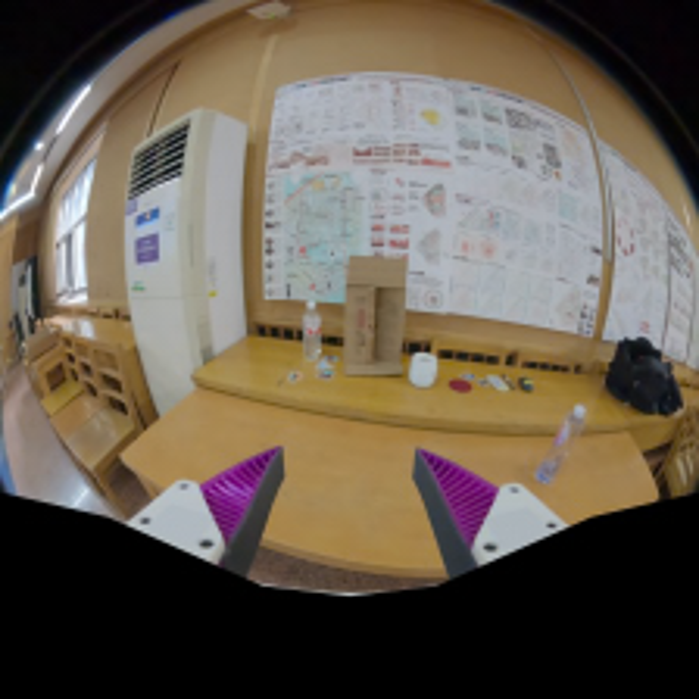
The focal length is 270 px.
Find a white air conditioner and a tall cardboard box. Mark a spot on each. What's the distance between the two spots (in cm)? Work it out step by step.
White air conditioner: pixel (182, 244), depth ≈ 79.3 cm
Tall cardboard box: pixel (376, 301), depth ≈ 100.5 cm
Difference across the image ≈ 72.5 cm
Depth difference = 100.5 - 79.3 = 21.2 cm
Distance = sqrt(difference across the image^2 + depth difference^2) = sqrt(72.5^2 + 21.2^2) = 75.5 cm
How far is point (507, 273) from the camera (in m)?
0.982
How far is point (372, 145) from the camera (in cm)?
90.8
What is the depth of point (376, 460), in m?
0.649
